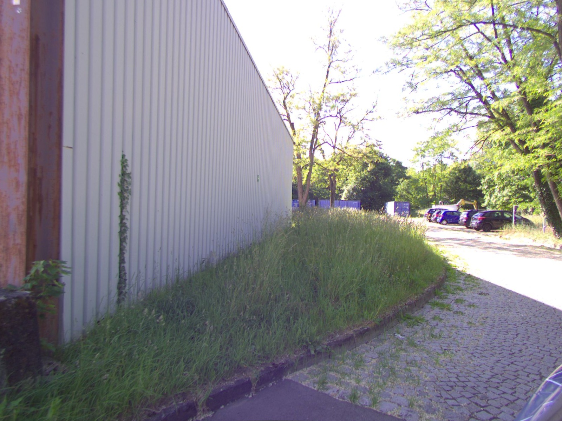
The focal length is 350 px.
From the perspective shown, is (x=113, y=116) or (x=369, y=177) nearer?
(x=113, y=116)

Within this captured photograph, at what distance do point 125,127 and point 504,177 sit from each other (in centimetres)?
5697

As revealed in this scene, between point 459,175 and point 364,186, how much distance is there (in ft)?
59.0

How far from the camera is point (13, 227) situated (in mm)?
2746

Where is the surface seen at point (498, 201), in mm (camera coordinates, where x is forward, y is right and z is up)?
(49480, 30643, 1260)

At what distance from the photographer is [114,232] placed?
150 inches

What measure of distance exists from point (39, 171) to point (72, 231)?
592mm

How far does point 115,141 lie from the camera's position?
150 inches

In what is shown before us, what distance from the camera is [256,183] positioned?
392 inches

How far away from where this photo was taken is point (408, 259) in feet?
23.8

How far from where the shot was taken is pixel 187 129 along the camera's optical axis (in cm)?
548

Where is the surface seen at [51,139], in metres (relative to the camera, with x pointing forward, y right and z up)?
(3.05, -2.03, 0.61)

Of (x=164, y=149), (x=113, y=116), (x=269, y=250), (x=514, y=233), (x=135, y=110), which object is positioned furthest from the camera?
(x=514, y=233)

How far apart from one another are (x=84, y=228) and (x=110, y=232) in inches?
15.2

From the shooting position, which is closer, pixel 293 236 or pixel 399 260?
pixel 293 236

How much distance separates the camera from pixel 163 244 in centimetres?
488

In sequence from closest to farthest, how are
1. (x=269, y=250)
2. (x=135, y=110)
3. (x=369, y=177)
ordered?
1. (x=135, y=110)
2. (x=269, y=250)
3. (x=369, y=177)

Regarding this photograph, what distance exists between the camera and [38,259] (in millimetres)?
2978

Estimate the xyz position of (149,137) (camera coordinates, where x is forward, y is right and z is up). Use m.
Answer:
(4.41, -1.68, 0.89)

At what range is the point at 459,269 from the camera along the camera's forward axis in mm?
9599

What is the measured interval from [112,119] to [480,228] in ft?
101

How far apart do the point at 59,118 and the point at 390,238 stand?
5913 mm

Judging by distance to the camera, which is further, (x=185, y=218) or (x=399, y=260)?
(x=399, y=260)
